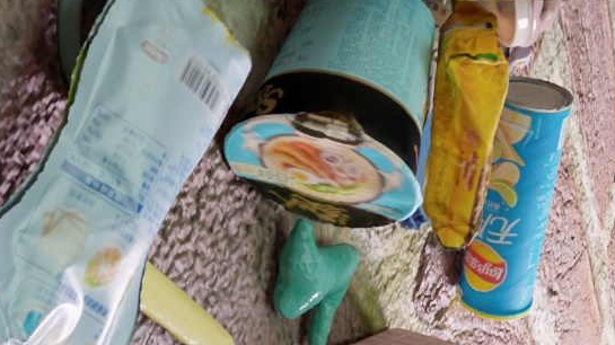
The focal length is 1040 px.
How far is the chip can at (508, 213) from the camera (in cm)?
91.3
